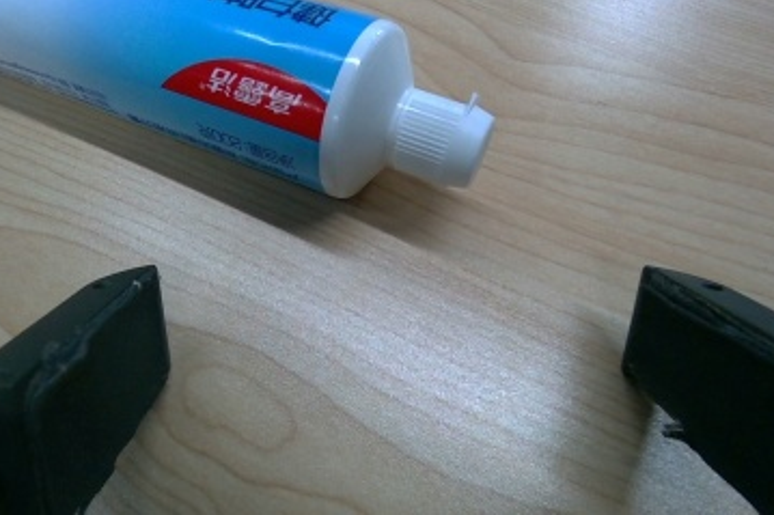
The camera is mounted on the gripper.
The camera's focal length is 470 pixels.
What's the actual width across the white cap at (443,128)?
1.8 cm
